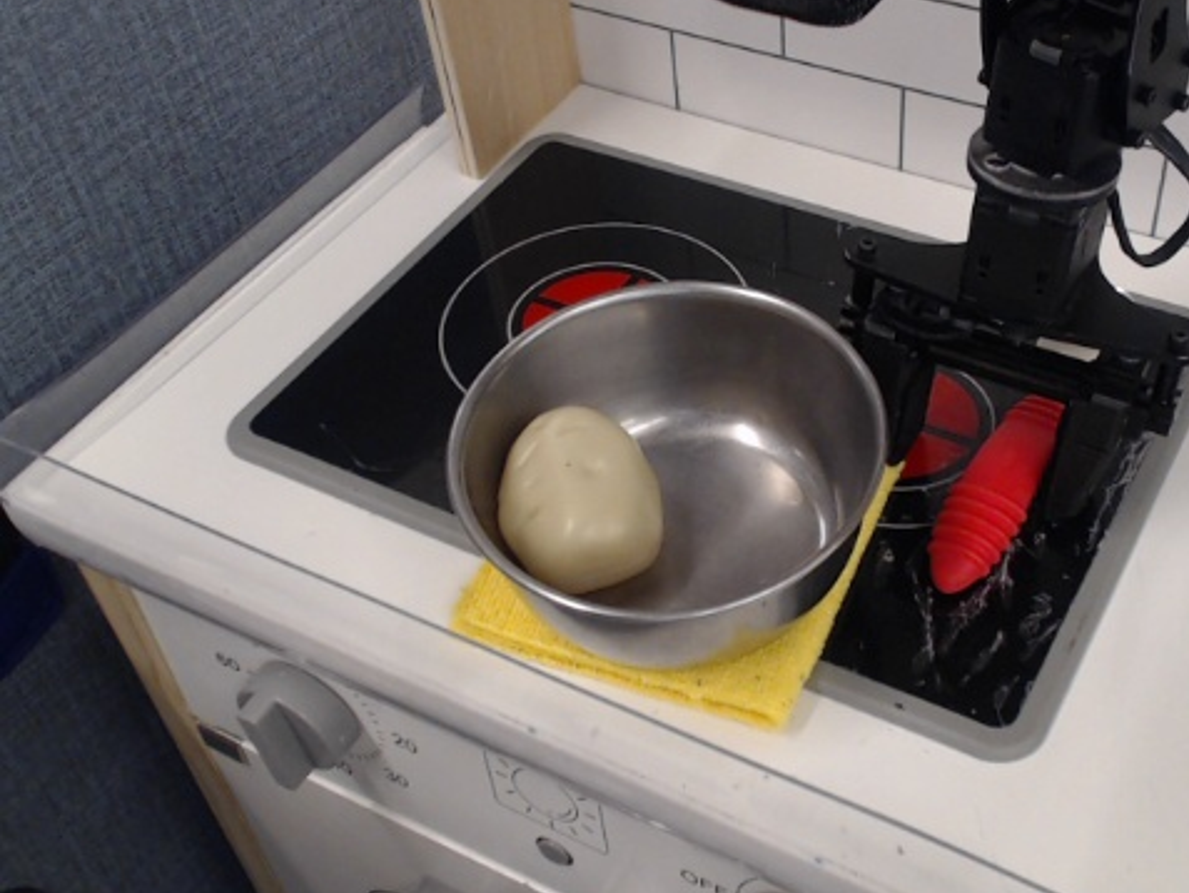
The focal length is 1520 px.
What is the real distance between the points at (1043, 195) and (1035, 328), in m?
0.046
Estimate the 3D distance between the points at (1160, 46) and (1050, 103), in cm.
2.9
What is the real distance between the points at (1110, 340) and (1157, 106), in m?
0.065
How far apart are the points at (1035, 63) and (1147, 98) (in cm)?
2.9
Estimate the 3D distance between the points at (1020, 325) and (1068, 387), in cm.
2.7
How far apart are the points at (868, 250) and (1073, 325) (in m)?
0.063
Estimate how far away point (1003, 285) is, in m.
0.411
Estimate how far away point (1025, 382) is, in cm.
43.5
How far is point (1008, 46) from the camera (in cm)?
37.2
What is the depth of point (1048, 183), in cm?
38.5
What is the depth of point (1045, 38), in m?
0.371
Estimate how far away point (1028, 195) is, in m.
0.381
